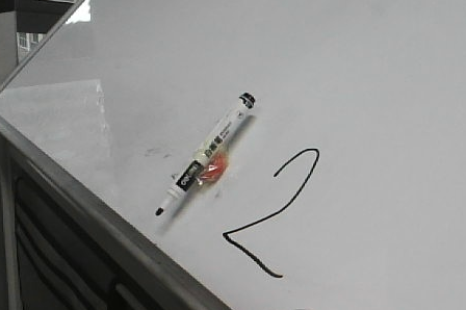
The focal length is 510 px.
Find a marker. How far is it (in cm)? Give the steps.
Pixel: (229, 124)
Edges: (156, 214), (252, 96)
Size in the image = √((252 - 156)² + (214 - 96)²) = 152 px
True size ≈ 13.7 cm
Distance from the camera = focal length × true size / size in the image = 510 × 13.7 / 152 = 46.0 cm
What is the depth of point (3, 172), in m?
0.929
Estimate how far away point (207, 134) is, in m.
0.508
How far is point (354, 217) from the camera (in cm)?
36.7
